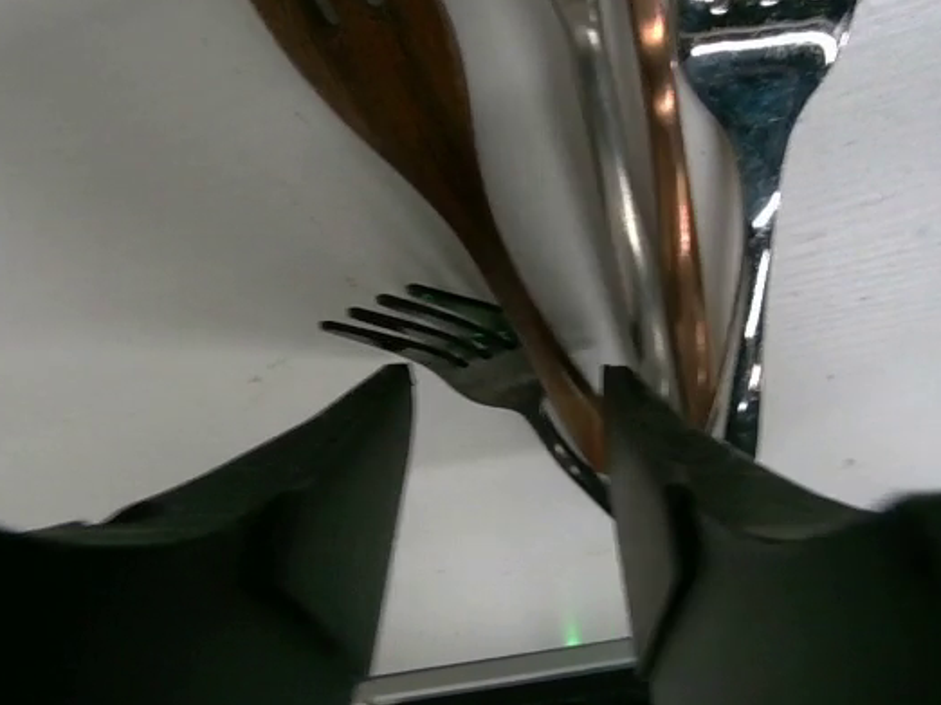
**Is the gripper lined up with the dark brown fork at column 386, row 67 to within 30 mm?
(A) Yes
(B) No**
(B)

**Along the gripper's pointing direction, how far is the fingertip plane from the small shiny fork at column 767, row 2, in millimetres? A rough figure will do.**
13 mm

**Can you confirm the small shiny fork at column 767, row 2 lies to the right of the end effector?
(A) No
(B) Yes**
(B)

